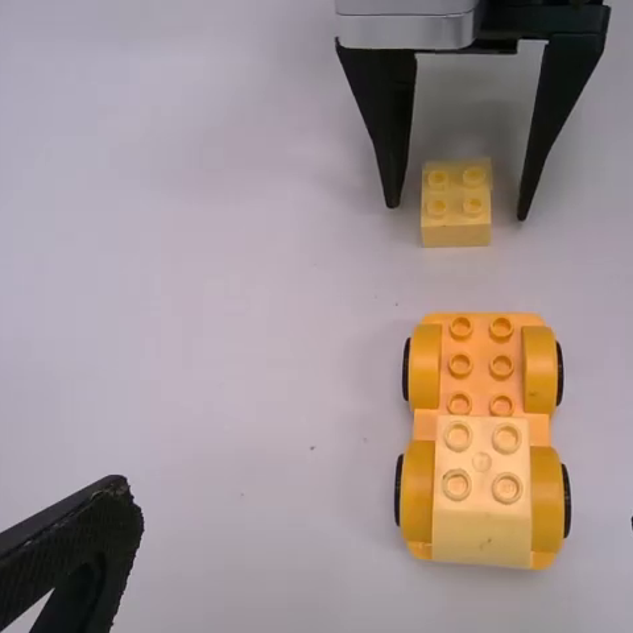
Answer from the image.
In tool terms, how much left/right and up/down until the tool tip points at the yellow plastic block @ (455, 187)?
3.3 centimeters right, then 2.3 centimeters up
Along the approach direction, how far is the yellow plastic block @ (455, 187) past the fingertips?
Approx. 17.4 centimeters
